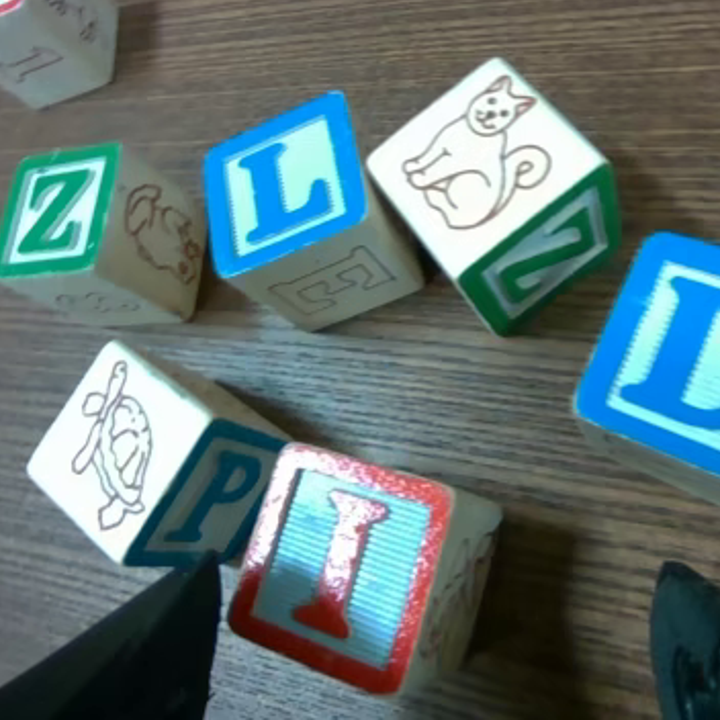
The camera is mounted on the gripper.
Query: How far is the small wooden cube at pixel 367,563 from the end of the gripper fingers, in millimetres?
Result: 11 mm
